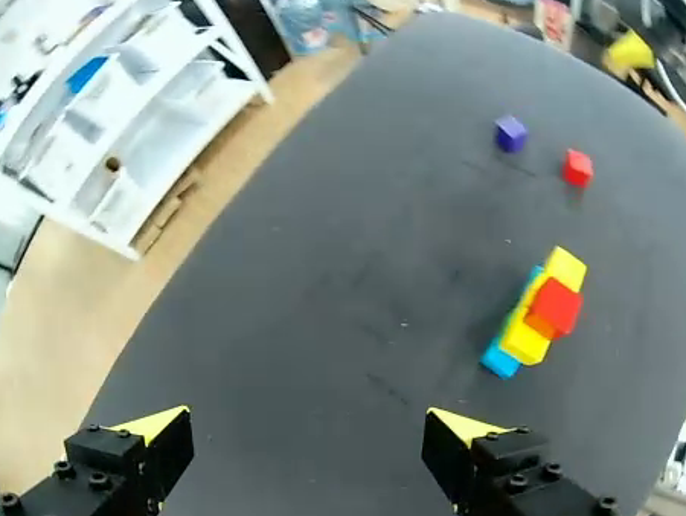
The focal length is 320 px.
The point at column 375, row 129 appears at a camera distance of 42 centimeters.
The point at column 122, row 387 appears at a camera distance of 35 centimeters.
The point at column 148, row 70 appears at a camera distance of 105 centimeters.
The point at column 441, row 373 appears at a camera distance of 29 centimeters.
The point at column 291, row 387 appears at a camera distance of 31 centimeters.
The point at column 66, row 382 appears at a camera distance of 122 centimeters.
